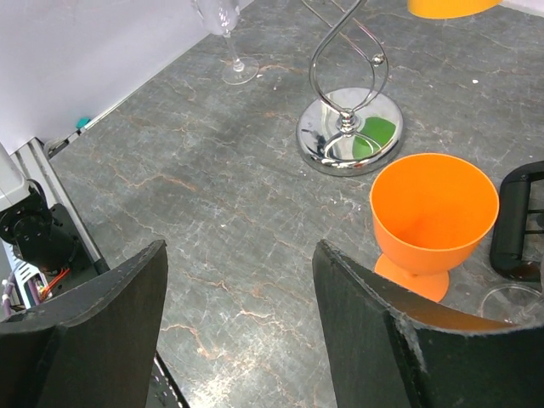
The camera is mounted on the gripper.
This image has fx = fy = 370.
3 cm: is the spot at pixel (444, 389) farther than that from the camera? yes
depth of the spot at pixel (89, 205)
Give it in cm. 57.3 cm
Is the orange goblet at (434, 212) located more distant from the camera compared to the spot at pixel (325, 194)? no
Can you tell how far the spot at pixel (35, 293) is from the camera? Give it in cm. 50.9 cm
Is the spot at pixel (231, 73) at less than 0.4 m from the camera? no
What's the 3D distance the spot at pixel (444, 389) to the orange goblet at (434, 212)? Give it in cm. 30.5 cm
